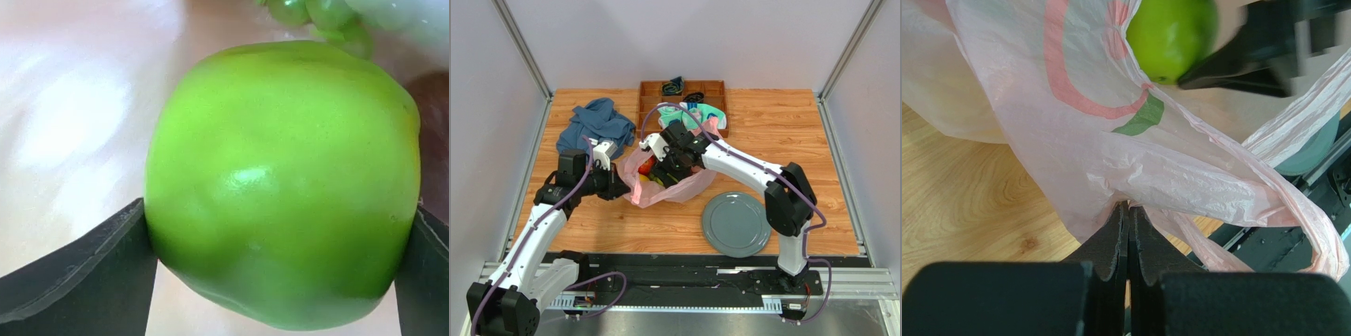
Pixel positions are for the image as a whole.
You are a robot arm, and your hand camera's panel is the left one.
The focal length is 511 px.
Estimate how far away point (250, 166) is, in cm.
10.6
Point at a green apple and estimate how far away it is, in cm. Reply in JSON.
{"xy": [284, 180], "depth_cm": 10.5}
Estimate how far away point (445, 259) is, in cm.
9.5
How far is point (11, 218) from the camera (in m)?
0.255
